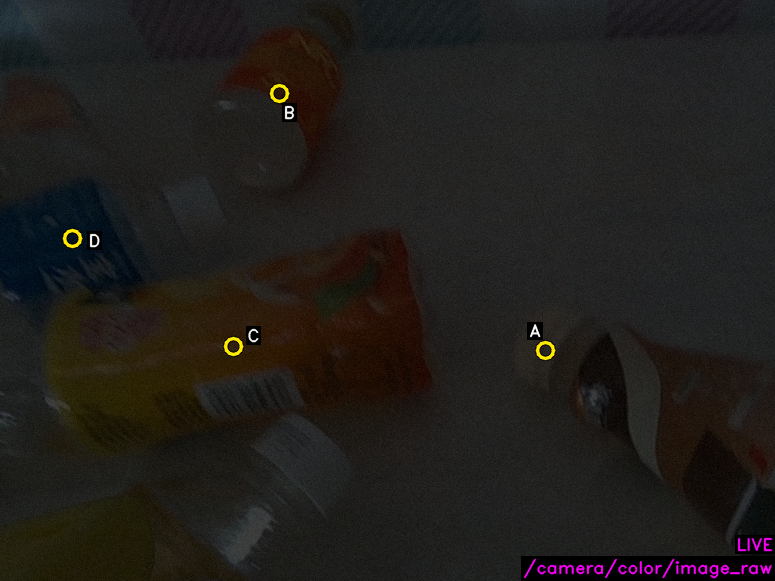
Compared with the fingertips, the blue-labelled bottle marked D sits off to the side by fifteen centimetres to the left.
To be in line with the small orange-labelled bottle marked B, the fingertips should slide eight centimetres to the left.
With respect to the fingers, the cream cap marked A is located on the right.
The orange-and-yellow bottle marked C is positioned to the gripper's left.
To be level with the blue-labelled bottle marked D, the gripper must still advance fifteen centimetres.
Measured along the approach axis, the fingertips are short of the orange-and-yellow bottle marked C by ten centimetres.
